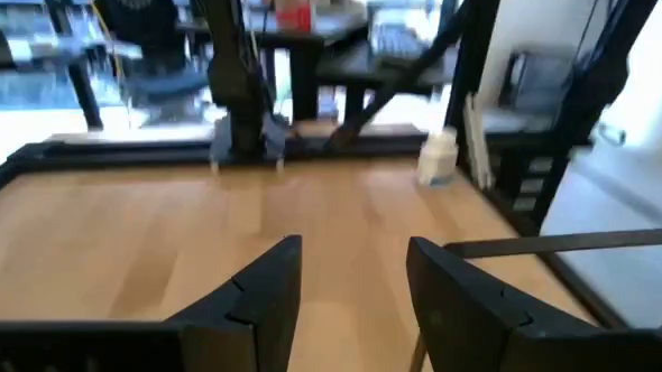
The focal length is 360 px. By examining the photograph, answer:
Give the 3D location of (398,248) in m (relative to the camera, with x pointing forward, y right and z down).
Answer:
(0.443, 0.082, 0.076)

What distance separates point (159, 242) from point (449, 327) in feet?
1.404

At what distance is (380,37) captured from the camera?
1080 mm

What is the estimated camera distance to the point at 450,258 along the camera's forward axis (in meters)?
0.089

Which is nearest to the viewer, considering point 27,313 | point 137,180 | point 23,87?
point 27,313

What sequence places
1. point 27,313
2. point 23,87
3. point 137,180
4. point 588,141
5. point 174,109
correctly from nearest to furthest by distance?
point 27,313
point 137,180
point 588,141
point 174,109
point 23,87

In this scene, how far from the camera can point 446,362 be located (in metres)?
0.080

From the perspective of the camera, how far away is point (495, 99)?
306.2 centimetres

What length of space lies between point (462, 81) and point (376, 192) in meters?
0.227

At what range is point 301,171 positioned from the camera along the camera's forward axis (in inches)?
23.52

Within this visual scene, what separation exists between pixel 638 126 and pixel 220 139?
3434 mm

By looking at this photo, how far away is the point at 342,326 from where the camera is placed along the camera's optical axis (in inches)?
13.43

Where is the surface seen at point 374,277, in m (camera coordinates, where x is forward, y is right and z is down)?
(0.400, 0.047, 0.101)

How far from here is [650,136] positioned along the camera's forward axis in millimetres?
2818

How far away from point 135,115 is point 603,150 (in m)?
3.480

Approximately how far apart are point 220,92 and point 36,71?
4.999 ft

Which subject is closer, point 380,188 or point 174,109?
point 380,188

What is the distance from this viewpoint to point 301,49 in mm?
892

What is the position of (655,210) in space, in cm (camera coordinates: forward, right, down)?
(212.8, 188.9, 14.1)

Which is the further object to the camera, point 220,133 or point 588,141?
point 588,141

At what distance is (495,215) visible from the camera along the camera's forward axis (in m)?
0.511

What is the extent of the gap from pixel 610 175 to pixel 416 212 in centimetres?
267.4

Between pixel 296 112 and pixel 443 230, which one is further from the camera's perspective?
pixel 296 112
